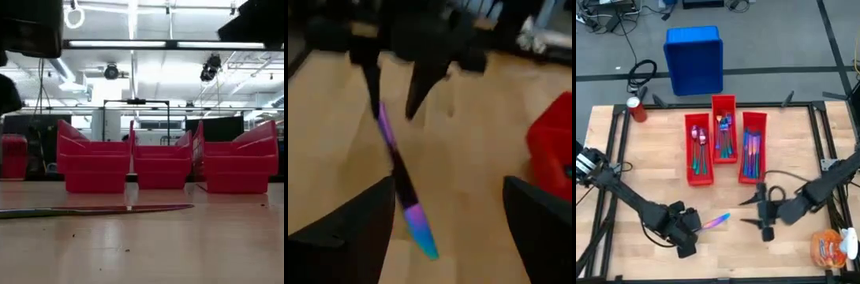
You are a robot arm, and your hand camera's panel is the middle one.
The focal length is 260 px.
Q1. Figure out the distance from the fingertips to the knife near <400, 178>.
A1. I'd put it at 18.3 cm.

